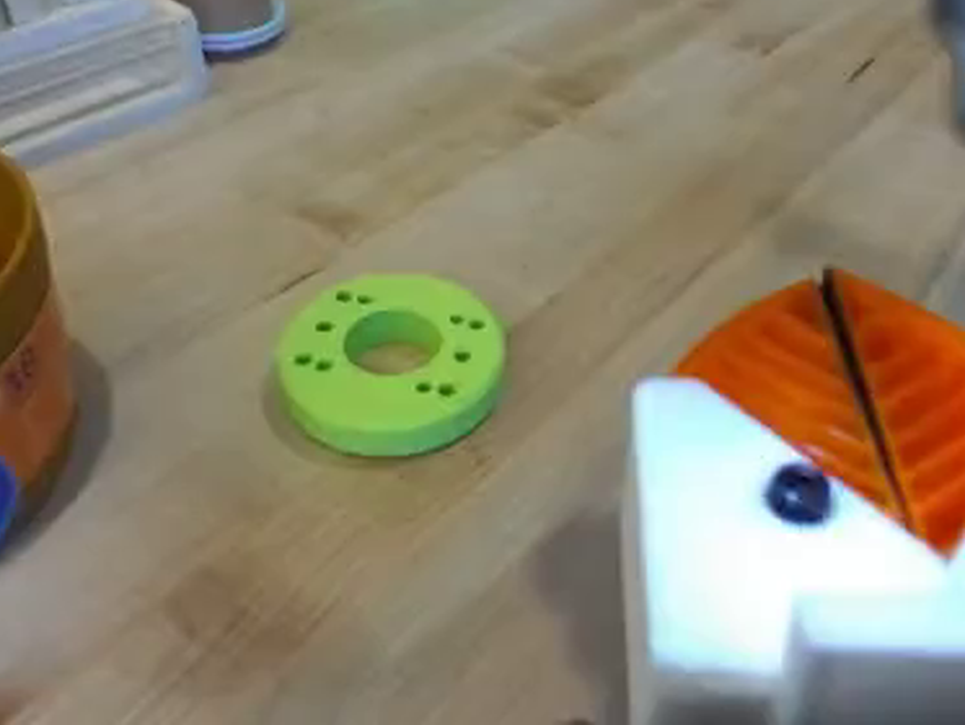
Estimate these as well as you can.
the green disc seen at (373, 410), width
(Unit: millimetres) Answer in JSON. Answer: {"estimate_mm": 86}
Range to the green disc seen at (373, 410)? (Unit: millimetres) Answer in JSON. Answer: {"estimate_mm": 346}
